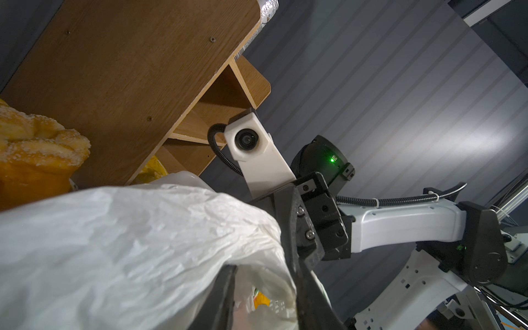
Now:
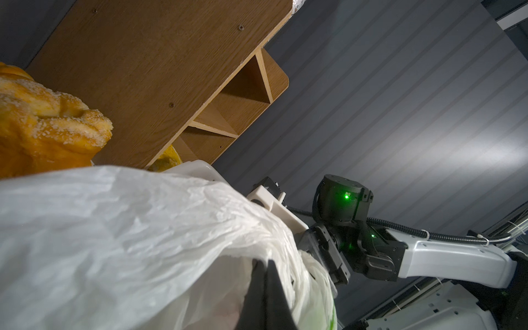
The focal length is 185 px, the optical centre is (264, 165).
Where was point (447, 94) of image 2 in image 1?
[423, 87]
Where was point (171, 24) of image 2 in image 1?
[144, 40]
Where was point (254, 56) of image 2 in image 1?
[228, 65]
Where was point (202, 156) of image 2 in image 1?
[189, 167]
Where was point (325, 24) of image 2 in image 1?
[301, 29]
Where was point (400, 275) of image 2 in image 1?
moved
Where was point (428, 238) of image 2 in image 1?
moved
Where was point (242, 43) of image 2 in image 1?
[214, 54]
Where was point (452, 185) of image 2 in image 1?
[436, 174]
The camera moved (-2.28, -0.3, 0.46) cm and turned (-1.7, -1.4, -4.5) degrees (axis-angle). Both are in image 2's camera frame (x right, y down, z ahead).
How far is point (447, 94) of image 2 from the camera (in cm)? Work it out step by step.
Same point in image 1: (423, 87)
Lens distortion: small
With the camera's turn undone = (423, 87) rotated by (1.7, 1.4, 4.5) degrees = (439, 92)
Shift in x = 439 − 447 = -8 px, too small to triangulate
Estimated depth ≈ 57.6 cm
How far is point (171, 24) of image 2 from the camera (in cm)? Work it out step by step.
Same point in image 1: (144, 40)
Lens distortion: small, but non-square pixels can throw off triangulation
Estimated depth ≈ 28.9 cm
